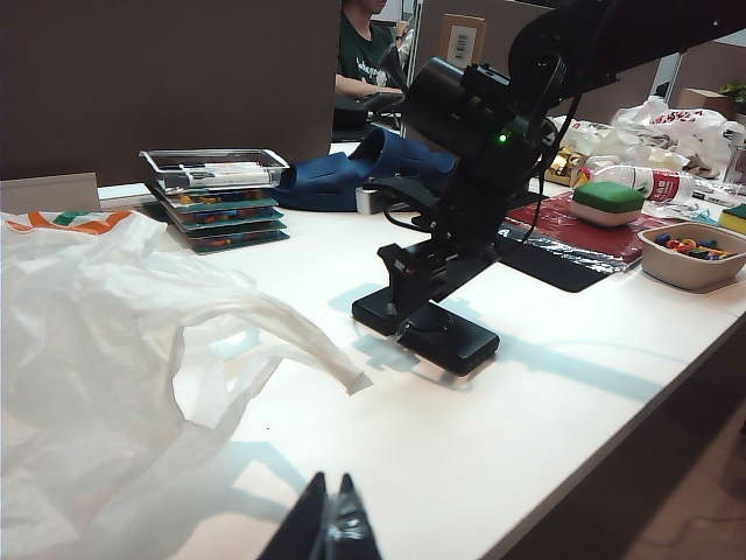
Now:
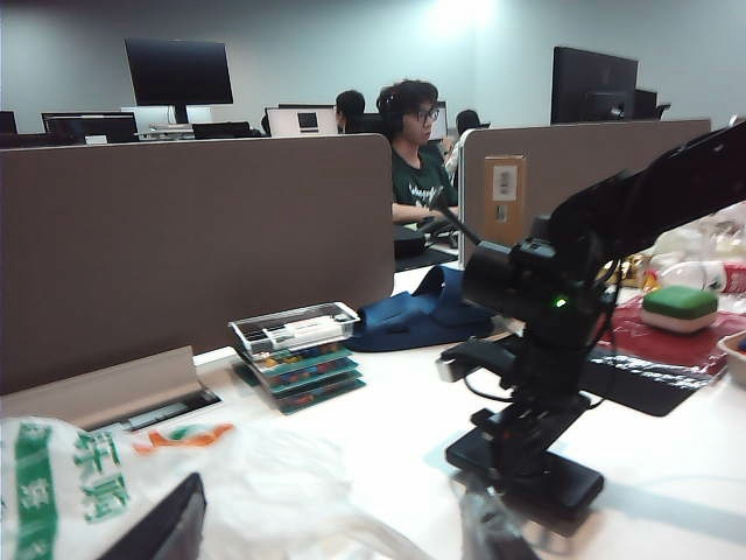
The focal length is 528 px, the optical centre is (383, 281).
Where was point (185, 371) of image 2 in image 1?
[87, 201]
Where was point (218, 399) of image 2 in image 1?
hidden
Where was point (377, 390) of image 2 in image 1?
[299, 244]
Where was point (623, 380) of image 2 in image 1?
[543, 259]
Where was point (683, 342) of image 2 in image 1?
[604, 234]
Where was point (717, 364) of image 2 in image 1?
[632, 255]
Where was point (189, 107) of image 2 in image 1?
out of view
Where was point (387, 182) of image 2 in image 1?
[334, 27]
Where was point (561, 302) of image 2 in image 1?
[503, 137]
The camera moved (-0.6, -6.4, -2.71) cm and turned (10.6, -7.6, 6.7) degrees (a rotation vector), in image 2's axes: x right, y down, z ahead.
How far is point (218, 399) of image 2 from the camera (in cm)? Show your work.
Match in image 1: hidden, so can't triangulate
Estimated depth ≈ 73.4 cm
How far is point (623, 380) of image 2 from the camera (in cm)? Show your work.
Match in image 1: (543, 259)
Lens distortion: small
Corrected for the turn = (543, 259) rotated by (-10.6, 7.6, -6.7) degrees = (626, 335)
Disparity in y = 335 - 380 = -45 px
Pixels from centre = 335 - 281 = 54 px
Depth = (focal length · move down - pixels from centre · move ahead) / disparity = (528 · (-6.4) - 54 · (-2.71)) / (-45) = (-3379.2 - (-146.34)) / (-45) = -3232.86 / (-45) = 71.8 cm
